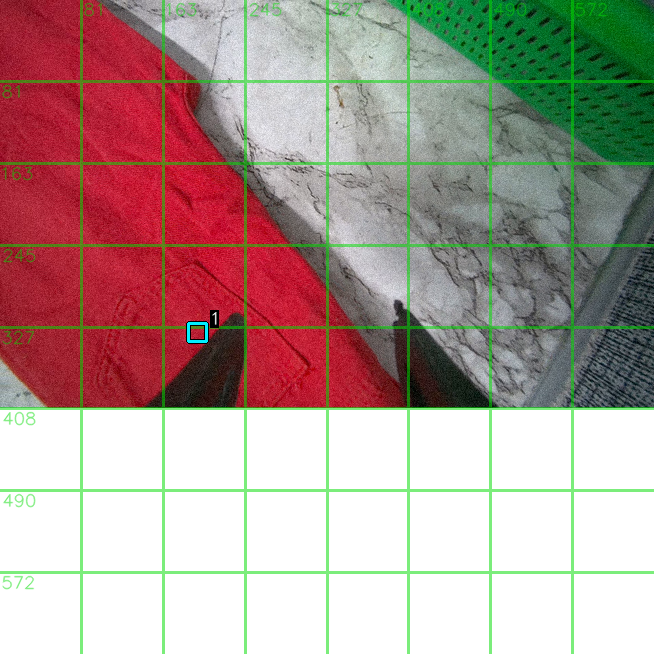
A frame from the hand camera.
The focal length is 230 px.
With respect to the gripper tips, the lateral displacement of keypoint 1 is 9.4 centimetres to the left.
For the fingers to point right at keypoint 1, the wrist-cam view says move down.
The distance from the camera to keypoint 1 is 17.6 centimetres.
